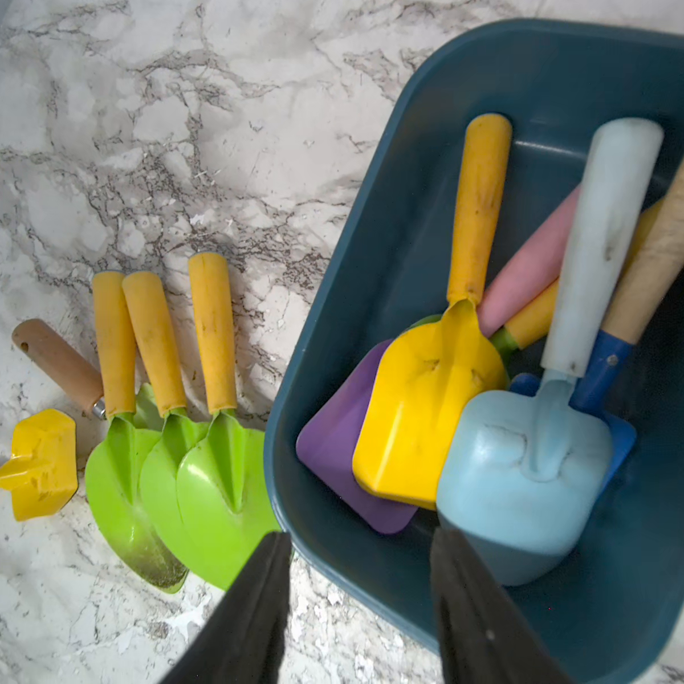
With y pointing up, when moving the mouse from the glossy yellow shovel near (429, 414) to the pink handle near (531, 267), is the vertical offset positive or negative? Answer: positive
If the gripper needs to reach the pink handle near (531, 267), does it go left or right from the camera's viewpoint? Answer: right
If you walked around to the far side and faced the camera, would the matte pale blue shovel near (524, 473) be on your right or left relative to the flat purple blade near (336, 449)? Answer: left
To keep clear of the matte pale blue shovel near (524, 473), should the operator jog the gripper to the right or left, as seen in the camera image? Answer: left
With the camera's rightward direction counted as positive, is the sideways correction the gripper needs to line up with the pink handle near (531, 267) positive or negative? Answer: positive
